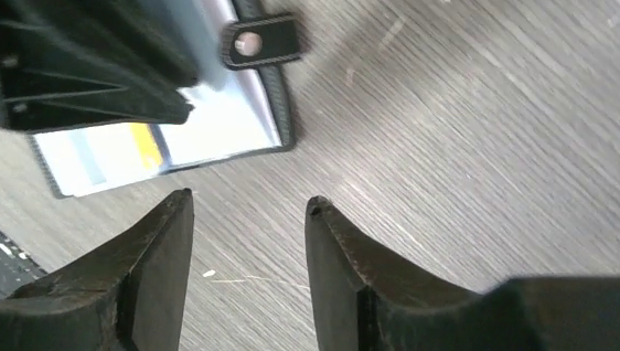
From the camera, how far is the spot at pixel x=552, y=172?
Answer: 22 centimetres.
what is distance between the spot at pixel x=404, y=85 and the spot at pixel x=552, y=172
Answer: 8 centimetres.
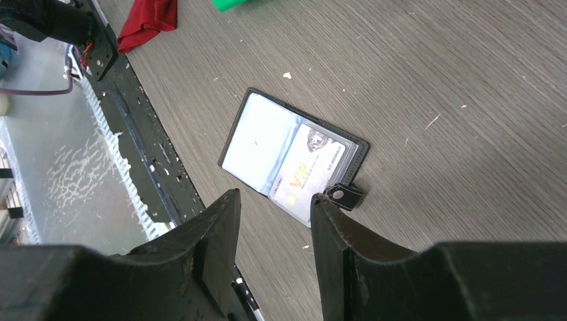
From the camera, how far is the spot at pixel x=380, y=257?
Answer: 7 centimetres.
what is distance between the spot at pixel x=109, y=278 and the spot at pixel x=145, y=117
Answer: 45 centimetres.
